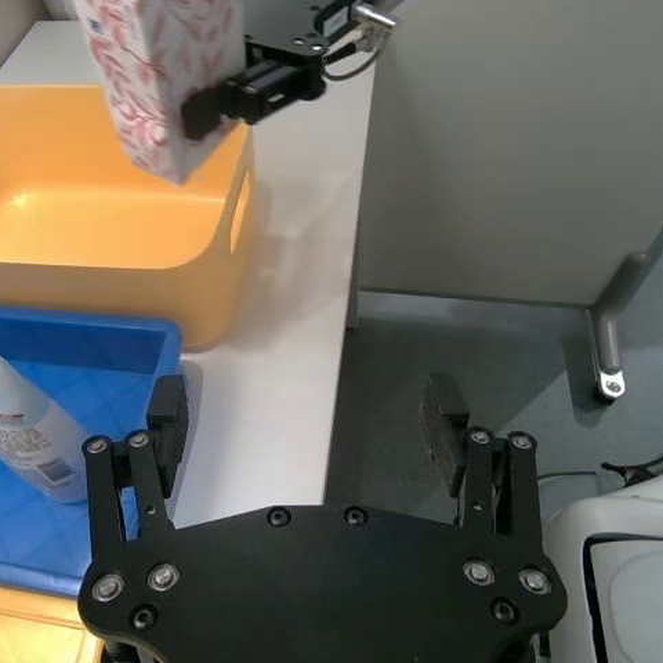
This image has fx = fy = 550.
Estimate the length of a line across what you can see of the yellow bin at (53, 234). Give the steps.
True size ≈ 17.4 cm
Edge pixels: (32, 305), (77, 85)
Apparent size = √((77 - 32)² + (305 - 85)²) = 225 px
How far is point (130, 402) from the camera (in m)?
0.435
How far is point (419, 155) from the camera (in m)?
0.989
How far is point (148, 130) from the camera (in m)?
0.244
